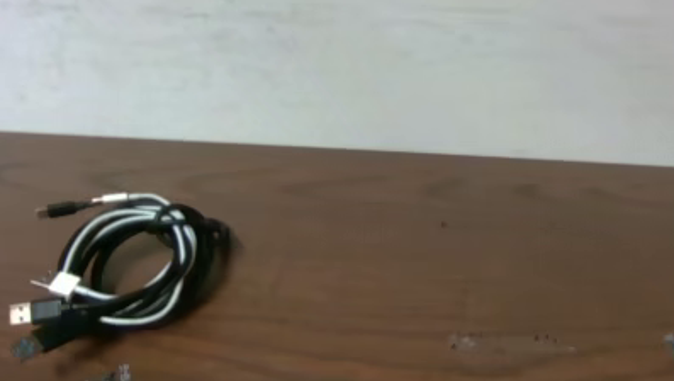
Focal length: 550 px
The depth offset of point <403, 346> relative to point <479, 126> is -25 cm.
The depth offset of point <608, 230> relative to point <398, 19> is -9 cm.
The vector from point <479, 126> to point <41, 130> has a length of 50 cm.
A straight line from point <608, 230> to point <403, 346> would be 24 cm long.
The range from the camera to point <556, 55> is 54 cm.
